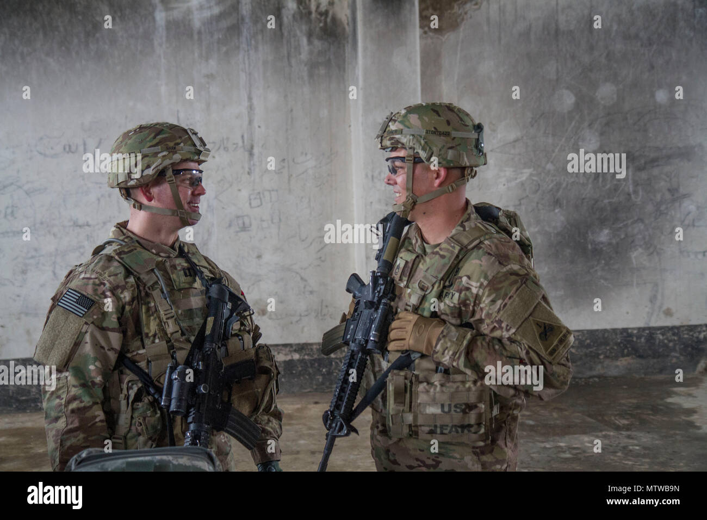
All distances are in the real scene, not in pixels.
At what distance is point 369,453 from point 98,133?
12.6ft

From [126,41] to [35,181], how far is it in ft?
5.13

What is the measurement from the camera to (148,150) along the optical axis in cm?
260

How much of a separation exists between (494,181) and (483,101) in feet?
2.63

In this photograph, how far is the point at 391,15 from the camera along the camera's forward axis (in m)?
6.05

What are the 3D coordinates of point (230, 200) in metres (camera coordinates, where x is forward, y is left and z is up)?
(6.38, 1.19, 0.58)

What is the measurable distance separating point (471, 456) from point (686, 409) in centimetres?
408

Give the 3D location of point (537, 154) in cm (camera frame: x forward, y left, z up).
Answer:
(658, -185, 106)

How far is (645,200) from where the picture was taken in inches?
261

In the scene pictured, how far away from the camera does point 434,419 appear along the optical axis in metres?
2.38

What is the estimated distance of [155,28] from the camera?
6.17 meters

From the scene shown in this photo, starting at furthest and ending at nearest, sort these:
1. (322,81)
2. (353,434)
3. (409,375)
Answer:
1. (322,81)
2. (353,434)
3. (409,375)

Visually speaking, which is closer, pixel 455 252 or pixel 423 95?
pixel 455 252

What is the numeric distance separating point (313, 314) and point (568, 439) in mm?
2702

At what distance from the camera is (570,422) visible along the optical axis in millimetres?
5367

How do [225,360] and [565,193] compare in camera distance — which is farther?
[565,193]

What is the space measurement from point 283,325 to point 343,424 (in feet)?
13.2

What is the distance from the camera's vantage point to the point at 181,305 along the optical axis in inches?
101

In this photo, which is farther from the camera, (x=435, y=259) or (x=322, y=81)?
(x=322, y=81)

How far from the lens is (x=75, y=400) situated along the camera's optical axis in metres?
2.25

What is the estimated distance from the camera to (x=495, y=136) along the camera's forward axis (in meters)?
6.57

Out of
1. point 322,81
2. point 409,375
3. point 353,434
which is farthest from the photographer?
point 322,81

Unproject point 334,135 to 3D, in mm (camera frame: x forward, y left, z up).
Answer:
(6504, 192, 1240)
